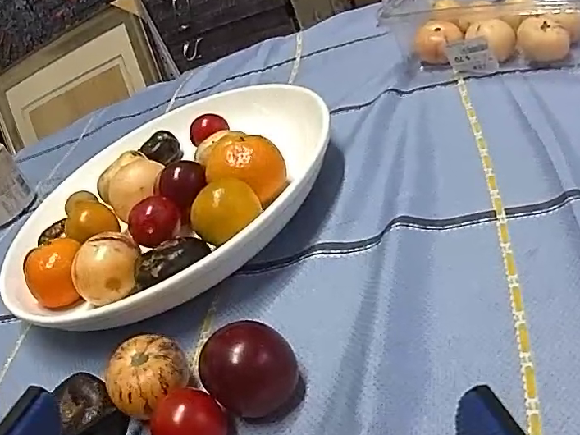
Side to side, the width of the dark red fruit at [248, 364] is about 0.040 meters.
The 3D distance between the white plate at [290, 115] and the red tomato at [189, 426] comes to 0.248 meters.
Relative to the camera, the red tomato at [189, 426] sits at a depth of 0.187 meters.
